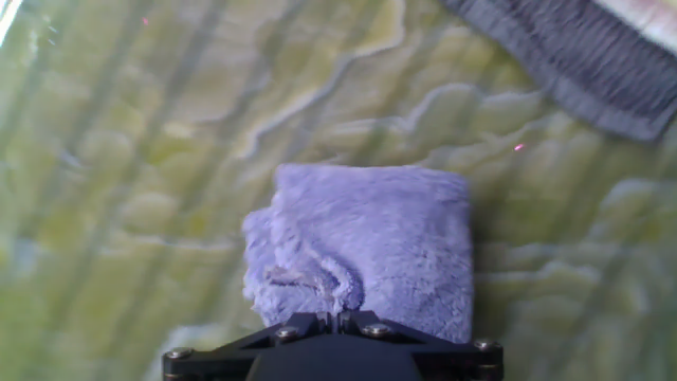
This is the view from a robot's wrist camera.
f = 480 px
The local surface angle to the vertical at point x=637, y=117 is 83°.
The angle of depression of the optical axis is 85°.
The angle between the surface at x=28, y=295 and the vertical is 90°.
